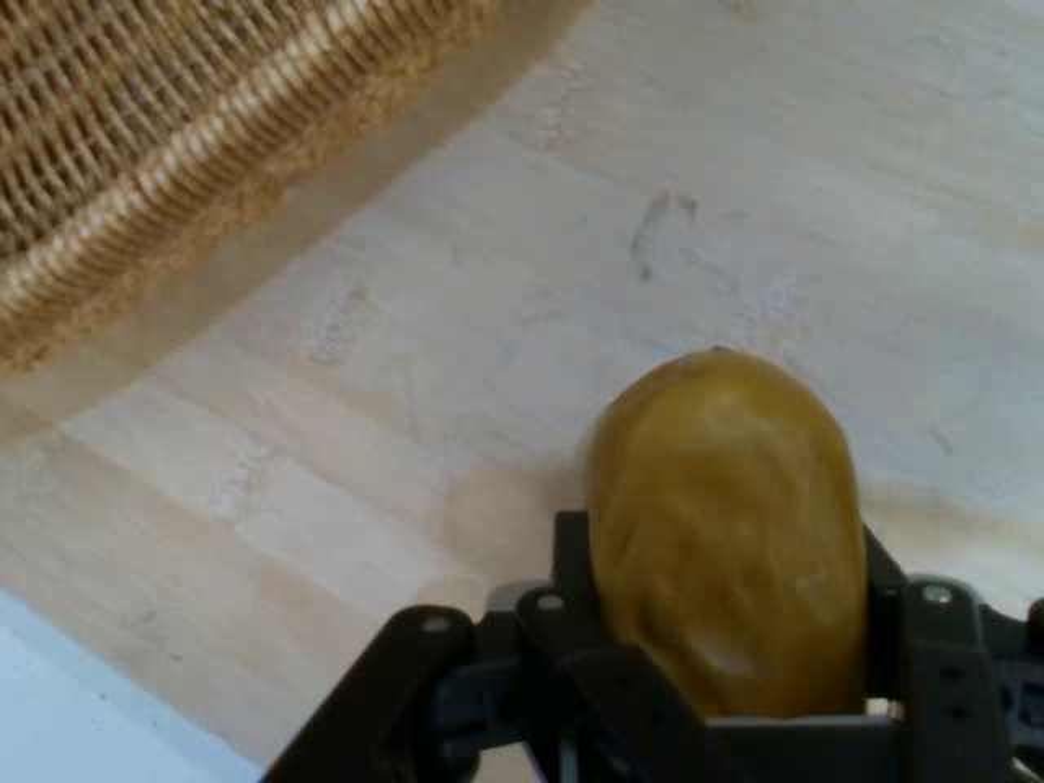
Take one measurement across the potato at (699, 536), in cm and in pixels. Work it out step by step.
True size ≈ 4.1 cm
Edges: (591, 544), (859, 525)
Size in pixels = √((859 - 591)² + (544 - 525)²) = 269 px
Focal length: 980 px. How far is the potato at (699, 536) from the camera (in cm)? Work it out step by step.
Distance from the camera = focal length · true size / size in pixels = 980 · 4.1 / 269 = 14.9 cm
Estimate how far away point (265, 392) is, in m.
0.245
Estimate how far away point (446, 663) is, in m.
0.125
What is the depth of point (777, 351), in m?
0.218
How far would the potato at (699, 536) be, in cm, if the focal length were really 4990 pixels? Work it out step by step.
Distance from the camera = focal length · true size / size in pixels = 4990 · 4.1 / 269 = 76.1 cm
